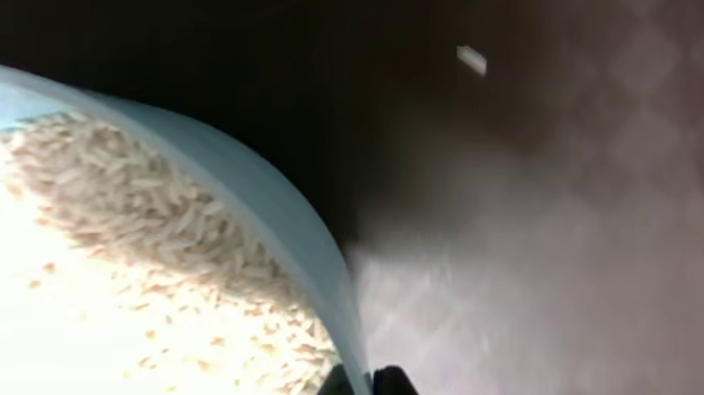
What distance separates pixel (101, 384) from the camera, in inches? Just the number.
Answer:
5.0
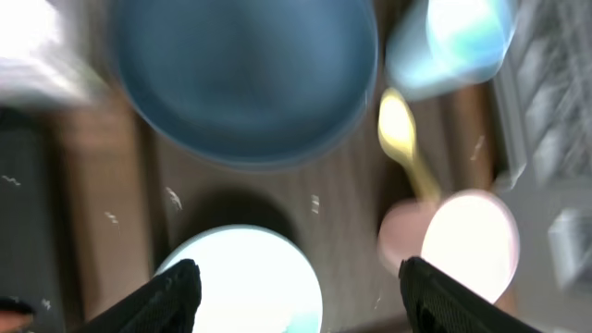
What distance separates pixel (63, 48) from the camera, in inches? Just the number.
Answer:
7.3
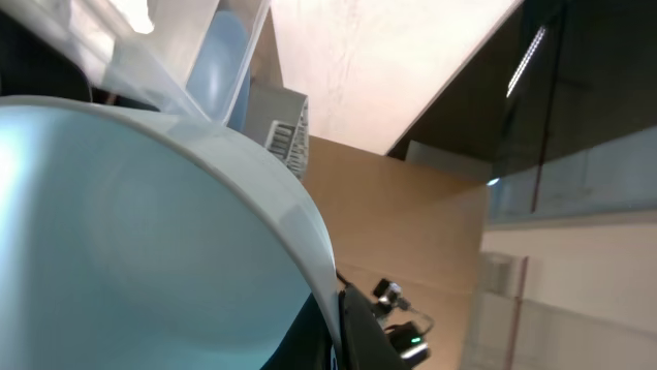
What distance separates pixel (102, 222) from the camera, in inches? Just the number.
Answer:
5.1
